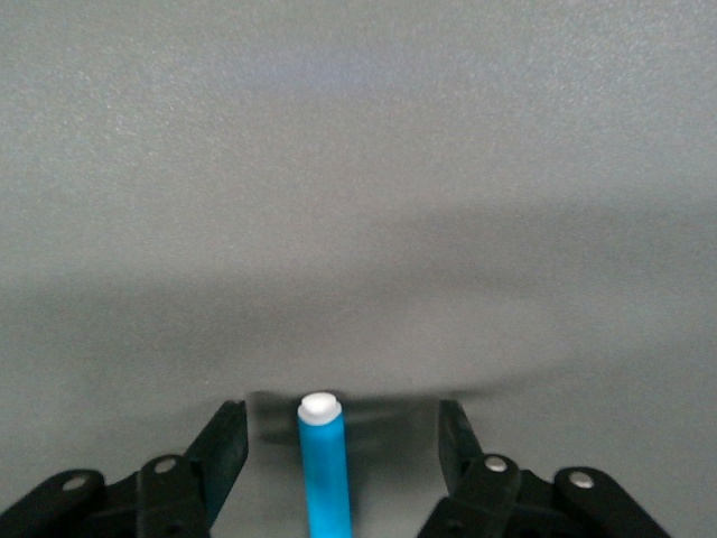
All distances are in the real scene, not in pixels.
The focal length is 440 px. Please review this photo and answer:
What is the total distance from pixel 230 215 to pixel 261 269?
20 millimetres

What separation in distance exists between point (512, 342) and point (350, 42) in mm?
112

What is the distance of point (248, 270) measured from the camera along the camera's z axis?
0.146 m

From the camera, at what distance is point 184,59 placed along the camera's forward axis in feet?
0.434

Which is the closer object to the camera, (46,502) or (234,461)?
(46,502)

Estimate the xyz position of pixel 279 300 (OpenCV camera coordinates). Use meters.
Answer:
(-0.028, 0.010, 0.149)

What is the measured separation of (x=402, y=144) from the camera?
137 millimetres

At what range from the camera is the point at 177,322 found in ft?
0.493

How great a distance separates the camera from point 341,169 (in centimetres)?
13.9

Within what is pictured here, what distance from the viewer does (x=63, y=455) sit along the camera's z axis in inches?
6.36

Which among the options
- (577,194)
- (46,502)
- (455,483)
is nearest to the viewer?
(46,502)

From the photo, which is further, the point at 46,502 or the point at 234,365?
the point at 234,365

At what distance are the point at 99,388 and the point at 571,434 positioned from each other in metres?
0.174

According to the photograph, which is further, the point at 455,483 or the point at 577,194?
the point at 577,194

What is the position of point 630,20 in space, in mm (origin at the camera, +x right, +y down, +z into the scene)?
(81, -75, 129)

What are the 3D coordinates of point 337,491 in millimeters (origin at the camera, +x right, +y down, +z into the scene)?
(-9, 79, 155)

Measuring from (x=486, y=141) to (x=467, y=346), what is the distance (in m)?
0.069

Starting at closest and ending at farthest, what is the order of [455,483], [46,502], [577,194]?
[46,502] → [455,483] → [577,194]

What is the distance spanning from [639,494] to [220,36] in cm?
21.9

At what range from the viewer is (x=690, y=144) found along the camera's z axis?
0.137m

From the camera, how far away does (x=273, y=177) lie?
0.140 metres

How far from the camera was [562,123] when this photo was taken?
13.6 centimetres

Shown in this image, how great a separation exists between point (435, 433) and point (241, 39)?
14.8 centimetres
